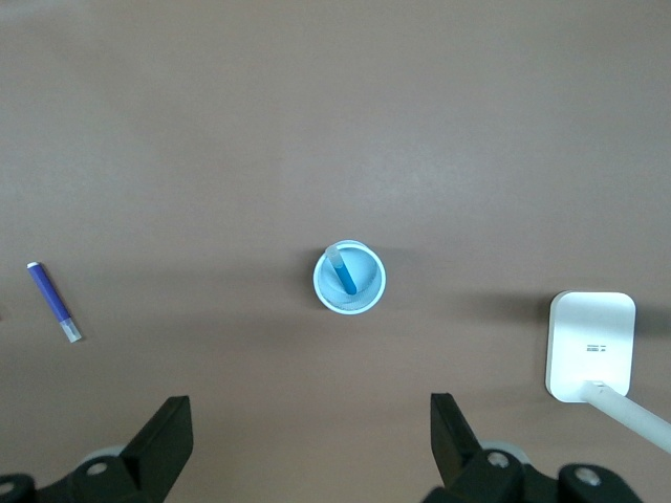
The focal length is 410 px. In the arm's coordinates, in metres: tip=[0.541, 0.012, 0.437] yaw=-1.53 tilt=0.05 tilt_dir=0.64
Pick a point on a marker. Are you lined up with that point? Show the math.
Marker: at (344, 274)
Where the gripper would land: (335, 273)
Offset right in the picture ≈ 0.013 m
Offset up in the picture ≈ -0.002 m
Picture right, in the arm's axes = (cos(yaw), sin(yaw)) = (cos(-1.53), sin(-1.53)) = (0.041, -0.999)
Picture up, in the arm's axes = (-sin(yaw), cos(yaw)) = (0.999, 0.041)
Move = offset right · picture right + offset up · picture up = 0.013 · (0.041, -0.999) + (-0.002) · (0.999, 0.041) = (-0.001, -0.013) m
New position = tip + move = (0.541, 0.012) + (-0.001, -0.013) = (0.540, -0.001) m
Distance to move = √((-0.001)² + (-0.013)²) = 0.013 m
Lined up (within 0.02 m)? 0.013 < 0.02, so yes
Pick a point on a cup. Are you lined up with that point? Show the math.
Cup: at (368, 298)
Where the gripper would land: (335, 273)
Offset right in the picture ≈ 0.045 m
Offset up in the picture ≈ -0.029 m
Picture right, in the arm's axes = (cos(yaw), sin(yaw)) = (cos(-1.53), sin(-1.53)) = (0.041, -0.999)
Picture up, in the arm's axes = (-sin(yaw), cos(yaw)) = (0.999, 0.041)
Move = offset right · picture right + offset up · picture up = 0.045 · (0.041, -0.999) + (-0.029) · (0.999, 0.041) = (-0.027, -0.046) m
New position = tip + move = (0.541, 0.012) + (-0.027, -0.046) = (0.514, -0.034) m
Distance to move = √((-0.027)² + (-0.046)²) = 0.053 m
Lined up (within 0.02 m)? 0.053 ≥ 0.02, so no
